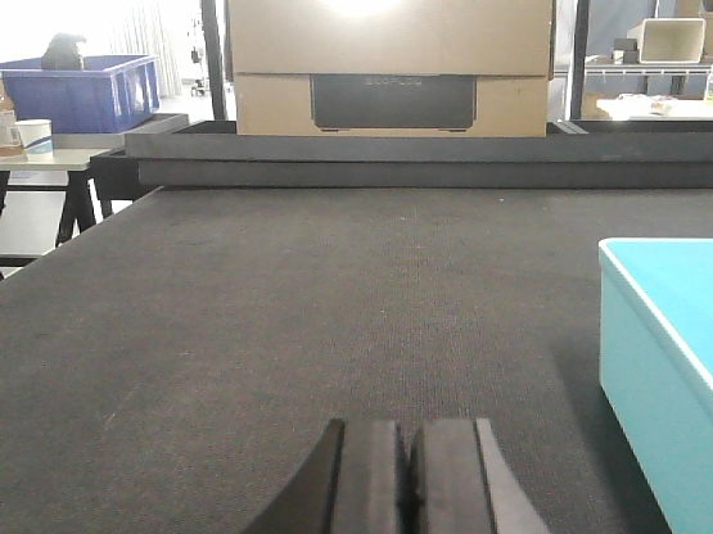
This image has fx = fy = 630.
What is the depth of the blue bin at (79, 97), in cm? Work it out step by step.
Actual size ≈ 13.5 cm
Opposite edges: (79, 70), (81, 132)
Apparent size = sqrt((81 - 79)^2 + (132 - 70)^2) = 62 px
Depth = focal length * actual size / apparent size = 630 * 13.5 / 62 = 137.2 cm
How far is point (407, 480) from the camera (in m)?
0.089
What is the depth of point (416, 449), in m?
0.094
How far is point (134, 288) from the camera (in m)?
0.609
